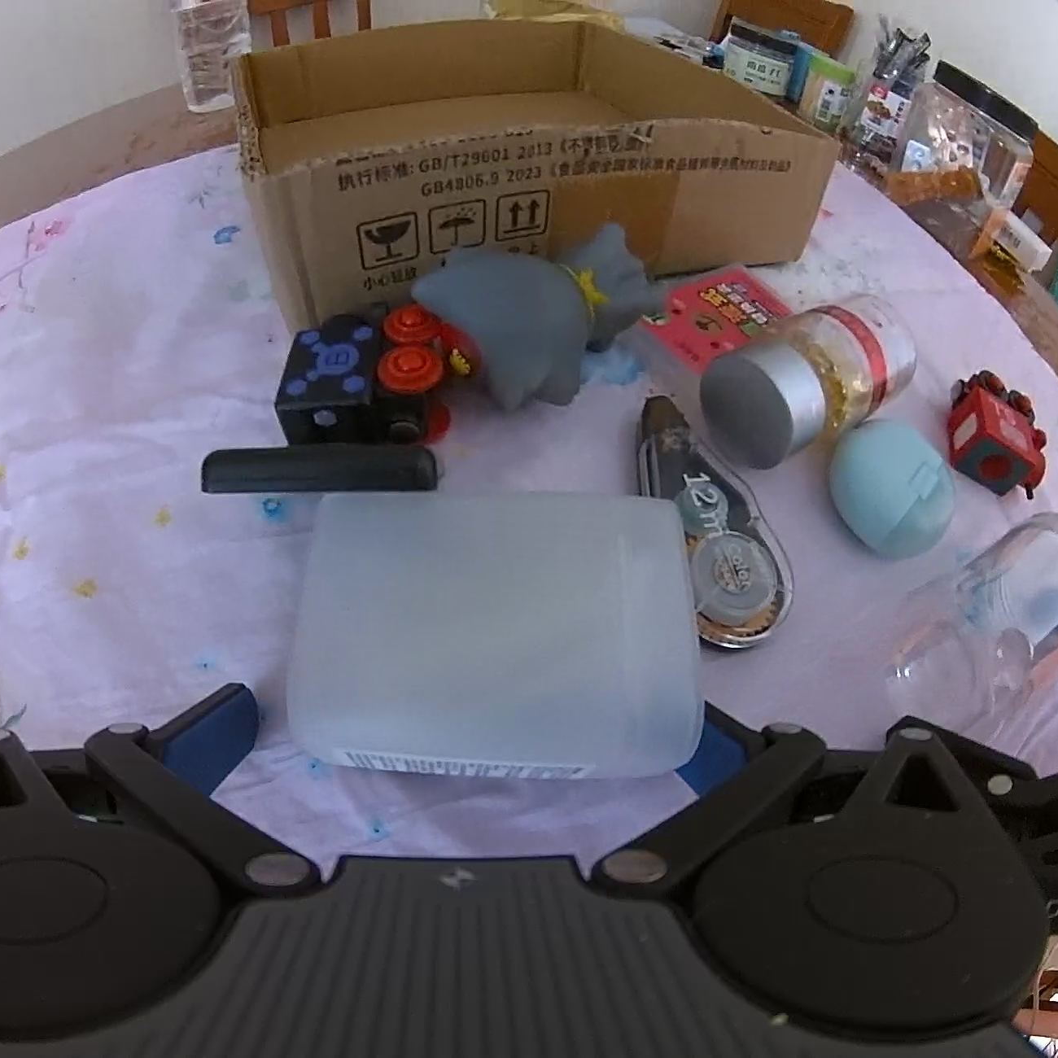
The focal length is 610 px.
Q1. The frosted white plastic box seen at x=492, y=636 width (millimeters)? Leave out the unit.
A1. 84

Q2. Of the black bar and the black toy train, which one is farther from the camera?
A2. black toy train

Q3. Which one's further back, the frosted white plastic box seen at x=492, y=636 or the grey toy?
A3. grey toy

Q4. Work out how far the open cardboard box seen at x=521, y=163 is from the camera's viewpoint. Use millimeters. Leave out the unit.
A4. 169

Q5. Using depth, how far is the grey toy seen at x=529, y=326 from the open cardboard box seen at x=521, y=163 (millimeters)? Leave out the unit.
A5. 61

